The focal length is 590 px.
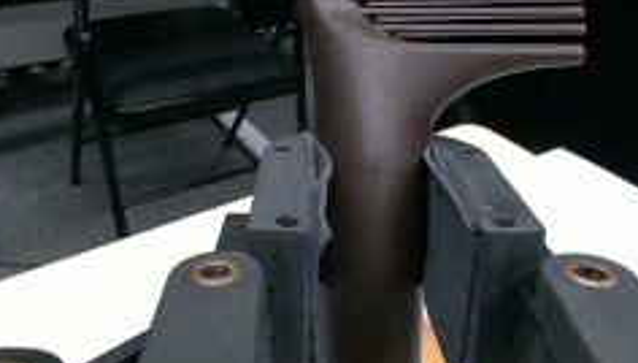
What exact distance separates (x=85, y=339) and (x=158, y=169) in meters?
1.271

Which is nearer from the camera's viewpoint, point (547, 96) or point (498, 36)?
point (498, 36)

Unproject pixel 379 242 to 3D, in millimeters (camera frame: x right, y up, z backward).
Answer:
(10, -10, -101)

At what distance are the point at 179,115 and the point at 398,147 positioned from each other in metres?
1.021

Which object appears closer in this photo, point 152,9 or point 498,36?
point 498,36

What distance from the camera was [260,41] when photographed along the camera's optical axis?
127.1 centimetres

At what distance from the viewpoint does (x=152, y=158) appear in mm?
1613

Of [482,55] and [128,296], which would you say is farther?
[128,296]

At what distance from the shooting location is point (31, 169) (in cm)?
155.7

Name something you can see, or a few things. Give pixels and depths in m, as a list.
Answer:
- dark brown comb (371, 131): 0.099 m

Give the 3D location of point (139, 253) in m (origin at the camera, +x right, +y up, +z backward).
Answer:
(-0.124, -0.050, -0.408)

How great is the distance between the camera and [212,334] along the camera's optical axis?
6.3 centimetres

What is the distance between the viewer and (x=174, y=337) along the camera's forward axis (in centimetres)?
6.3

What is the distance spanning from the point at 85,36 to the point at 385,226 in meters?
1.044

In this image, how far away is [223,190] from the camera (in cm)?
151.5

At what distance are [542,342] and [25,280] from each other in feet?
1.241

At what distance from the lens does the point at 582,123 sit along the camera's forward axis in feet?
3.836

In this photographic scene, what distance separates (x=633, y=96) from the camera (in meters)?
1.058
